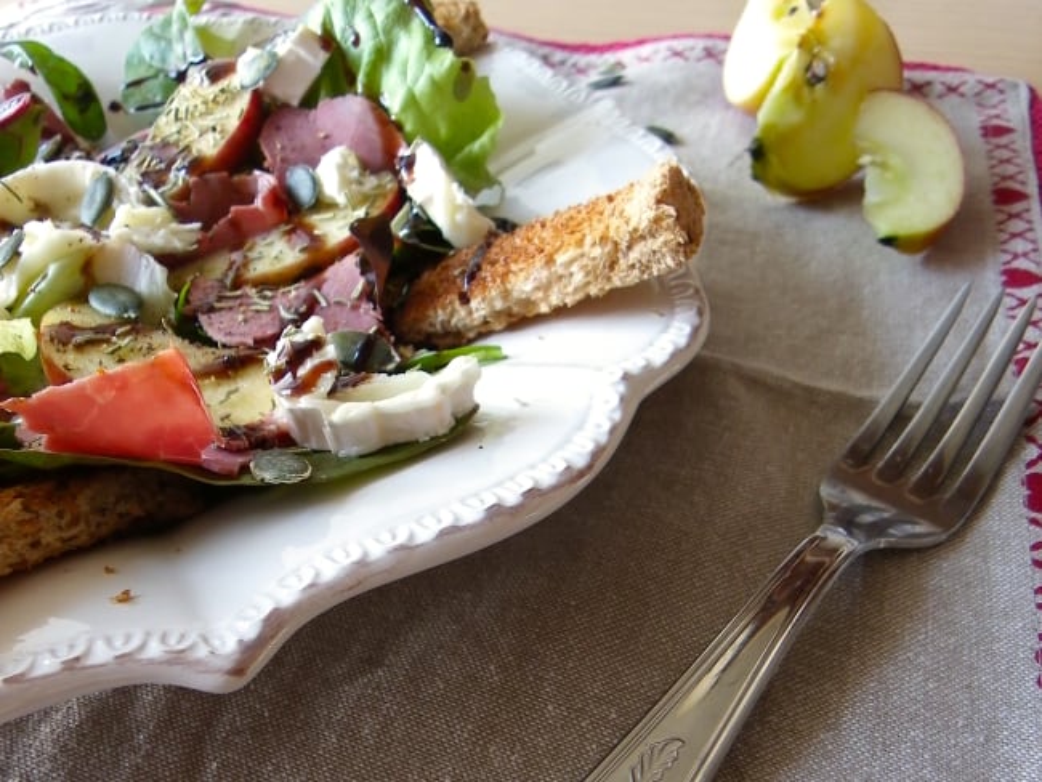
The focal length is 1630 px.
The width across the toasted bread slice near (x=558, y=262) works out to 2 cm.
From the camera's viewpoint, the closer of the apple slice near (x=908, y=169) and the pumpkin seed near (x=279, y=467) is the pumpkin seed.
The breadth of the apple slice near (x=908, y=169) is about 3 cm.
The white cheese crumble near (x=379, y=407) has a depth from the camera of 35 cm.
